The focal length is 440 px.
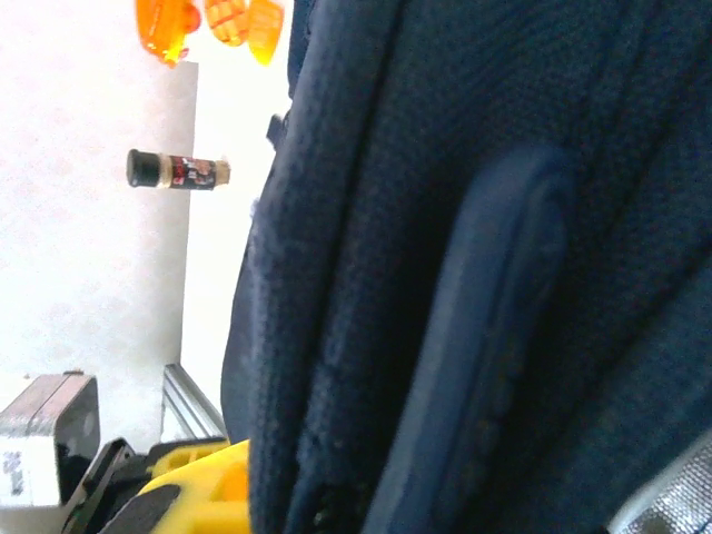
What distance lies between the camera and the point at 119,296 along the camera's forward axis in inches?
26.13

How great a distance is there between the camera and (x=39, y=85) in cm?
54.8

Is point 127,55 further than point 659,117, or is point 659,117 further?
point 127,55

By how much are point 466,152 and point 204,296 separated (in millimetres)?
587

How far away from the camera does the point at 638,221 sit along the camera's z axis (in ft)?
0.181

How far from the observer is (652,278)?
54 millimetres

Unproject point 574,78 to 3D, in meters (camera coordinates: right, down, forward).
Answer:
(0.028, -0.024, 0.055)

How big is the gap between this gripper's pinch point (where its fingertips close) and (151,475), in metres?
0.167

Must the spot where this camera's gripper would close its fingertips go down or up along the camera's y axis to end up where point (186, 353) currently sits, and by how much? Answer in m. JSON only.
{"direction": "down", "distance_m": 0.088}

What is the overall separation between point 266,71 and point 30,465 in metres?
0.395

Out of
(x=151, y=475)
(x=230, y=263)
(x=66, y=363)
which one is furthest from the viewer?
(x=66, y=363)

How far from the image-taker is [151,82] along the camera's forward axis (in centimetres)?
62.6

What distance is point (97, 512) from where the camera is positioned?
19.7cm

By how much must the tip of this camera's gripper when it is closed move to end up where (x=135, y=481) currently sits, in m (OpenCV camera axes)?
(-0.107, 0.066, 0.117)

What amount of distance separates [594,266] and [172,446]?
234 millimetres

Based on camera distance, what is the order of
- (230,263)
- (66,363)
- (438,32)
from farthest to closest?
(66,363)
(230,263)
(438,32)

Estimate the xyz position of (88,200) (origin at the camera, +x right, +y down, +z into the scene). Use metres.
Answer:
(-0.375, -0.098, 0.609)

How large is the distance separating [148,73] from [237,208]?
0.941ft

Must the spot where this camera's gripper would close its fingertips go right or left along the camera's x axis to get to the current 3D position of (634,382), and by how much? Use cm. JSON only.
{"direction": "right", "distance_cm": 3.4}

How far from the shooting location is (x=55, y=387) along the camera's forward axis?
7.31 inches

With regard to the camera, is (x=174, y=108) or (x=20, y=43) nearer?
(x=20, y=43)

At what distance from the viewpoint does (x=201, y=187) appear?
20.16 inches

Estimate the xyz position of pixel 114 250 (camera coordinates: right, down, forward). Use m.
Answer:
(-0.358, -0.029, 0.644)

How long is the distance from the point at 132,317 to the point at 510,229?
0.738 metres

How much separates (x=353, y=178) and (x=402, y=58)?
0.015 meters

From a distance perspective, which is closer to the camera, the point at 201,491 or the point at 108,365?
the point at 201,491

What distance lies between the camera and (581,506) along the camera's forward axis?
0.175 ft
